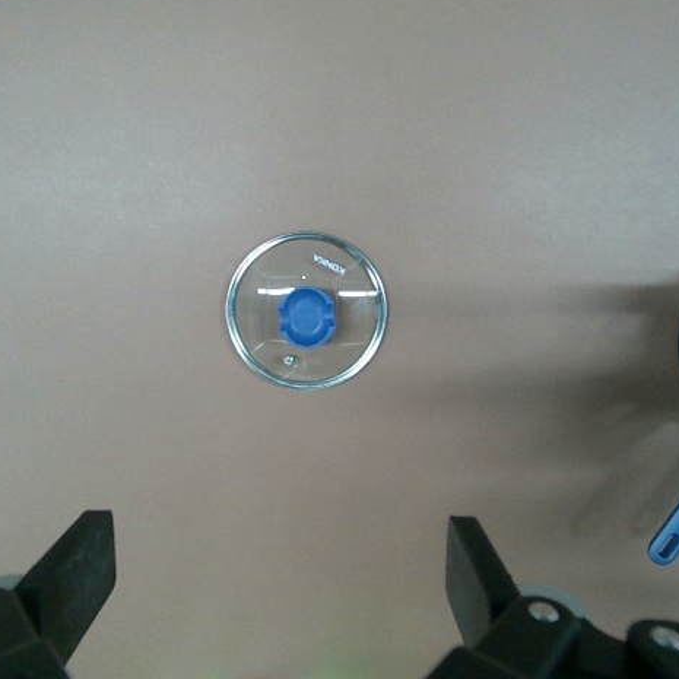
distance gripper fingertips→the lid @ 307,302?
Approximately 0.408 m.
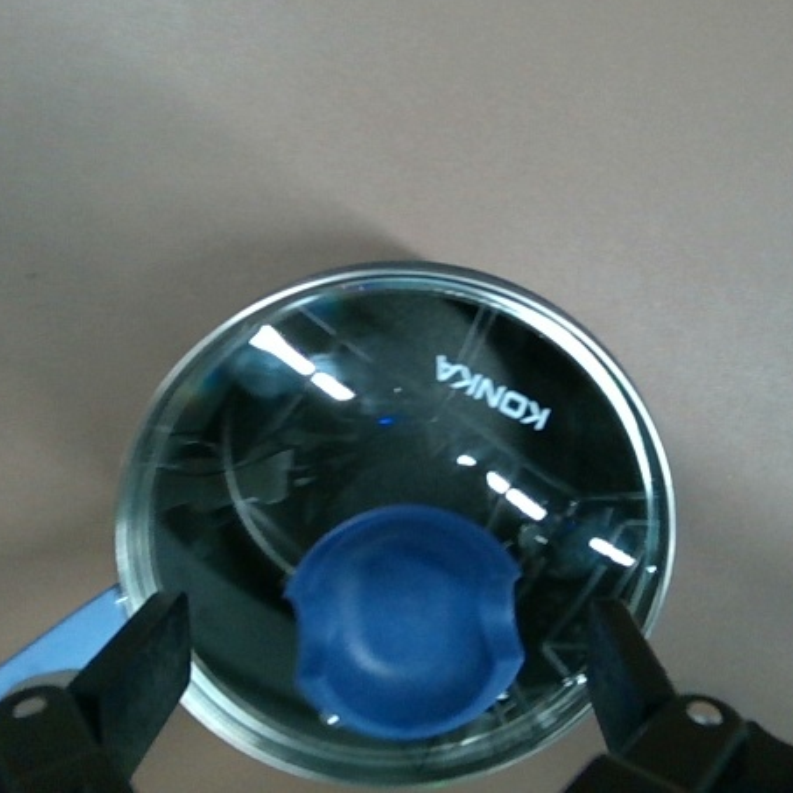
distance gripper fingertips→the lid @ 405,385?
Approximately 0.071 m.
